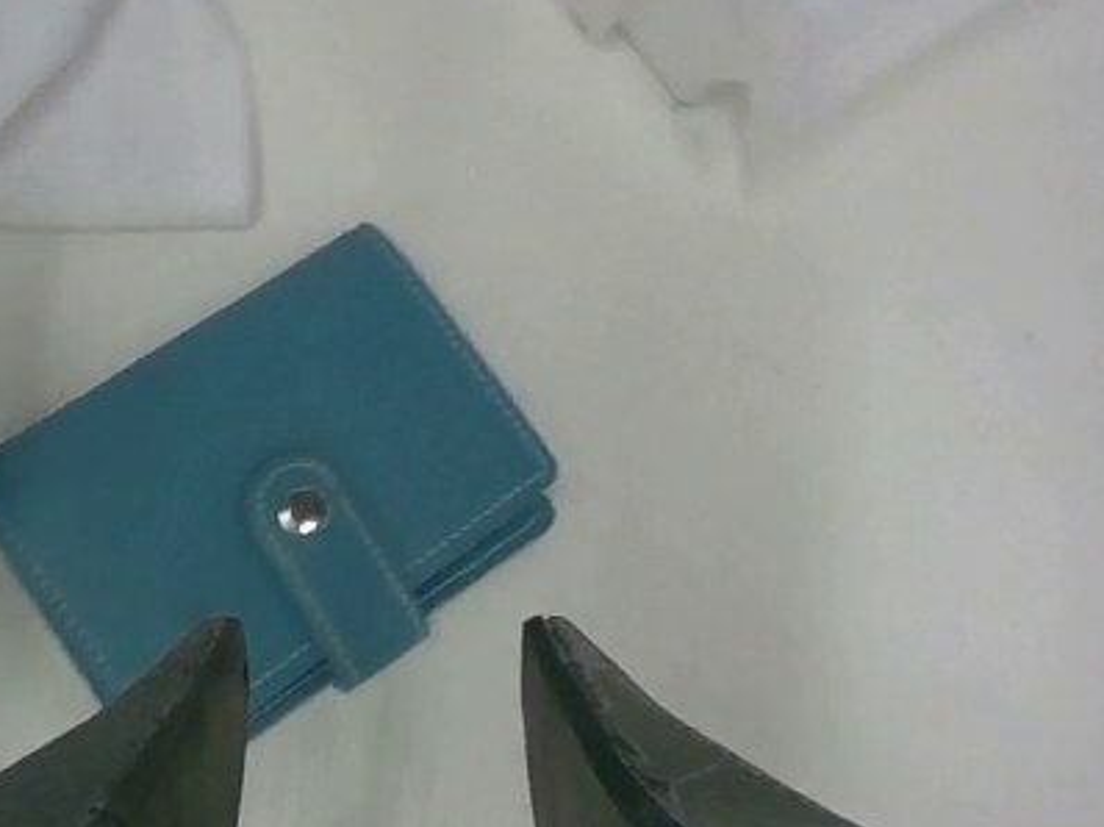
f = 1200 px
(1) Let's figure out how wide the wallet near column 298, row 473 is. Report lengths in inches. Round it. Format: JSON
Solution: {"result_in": 4}
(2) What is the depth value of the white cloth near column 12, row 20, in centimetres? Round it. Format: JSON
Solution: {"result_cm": 26}
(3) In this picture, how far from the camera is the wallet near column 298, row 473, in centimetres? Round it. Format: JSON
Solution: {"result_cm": 24}
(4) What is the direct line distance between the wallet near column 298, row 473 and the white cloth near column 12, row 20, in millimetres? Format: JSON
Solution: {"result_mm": 117}
